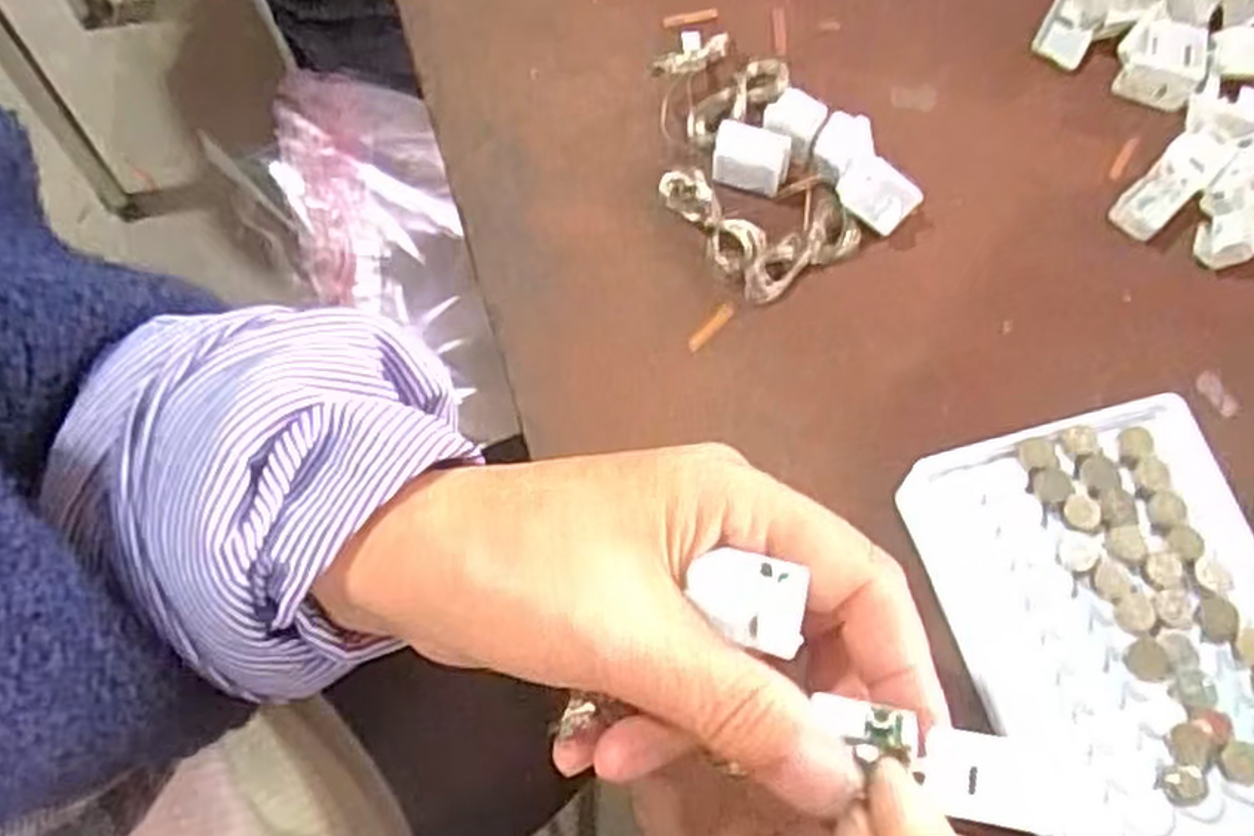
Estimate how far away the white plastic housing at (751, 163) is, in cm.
36.9
